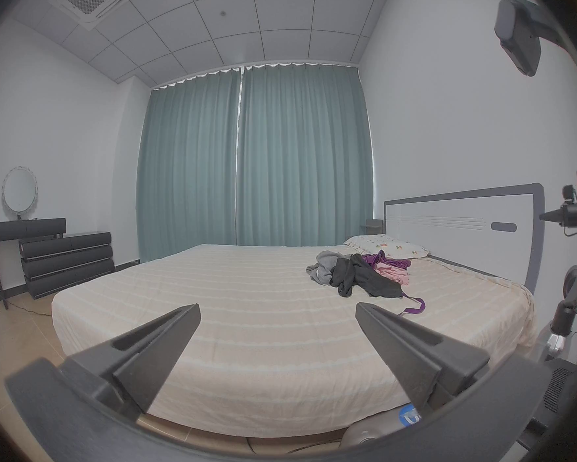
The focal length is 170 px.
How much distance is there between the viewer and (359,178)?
1.959 metres

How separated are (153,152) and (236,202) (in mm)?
1551

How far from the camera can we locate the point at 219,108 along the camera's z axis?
1.840 meters

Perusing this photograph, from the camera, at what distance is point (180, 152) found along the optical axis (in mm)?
1893

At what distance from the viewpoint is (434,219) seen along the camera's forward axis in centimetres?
98.3

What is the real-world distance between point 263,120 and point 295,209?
119.0 cm

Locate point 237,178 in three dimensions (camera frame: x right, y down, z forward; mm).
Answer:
(-617, -637, 1938)

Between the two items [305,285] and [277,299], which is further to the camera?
[305,285]

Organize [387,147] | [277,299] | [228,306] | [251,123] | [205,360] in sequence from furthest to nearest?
[251,123] > [387,147] > [277,299] > [228,306] > [205,360]

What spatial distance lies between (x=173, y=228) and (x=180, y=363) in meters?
2.184

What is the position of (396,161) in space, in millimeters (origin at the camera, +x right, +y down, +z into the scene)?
(1061, -668, 1426)

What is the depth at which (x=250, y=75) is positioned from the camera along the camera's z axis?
5.881 feet

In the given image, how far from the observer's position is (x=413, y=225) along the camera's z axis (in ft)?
4.005

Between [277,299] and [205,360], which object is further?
[277,299]

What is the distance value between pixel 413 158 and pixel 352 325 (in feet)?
4.687

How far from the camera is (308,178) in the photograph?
1.944 meters

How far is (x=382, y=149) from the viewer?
1665 mm

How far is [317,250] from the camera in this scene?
4.979 feet

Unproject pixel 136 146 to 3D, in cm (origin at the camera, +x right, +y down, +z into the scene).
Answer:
(-226.7, -124.7, 178.9)

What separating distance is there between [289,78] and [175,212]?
7.845ft

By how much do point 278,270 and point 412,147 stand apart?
1.454 meters

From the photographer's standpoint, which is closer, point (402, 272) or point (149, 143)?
point (402, 272)

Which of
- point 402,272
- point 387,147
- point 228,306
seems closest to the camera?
point 228,306
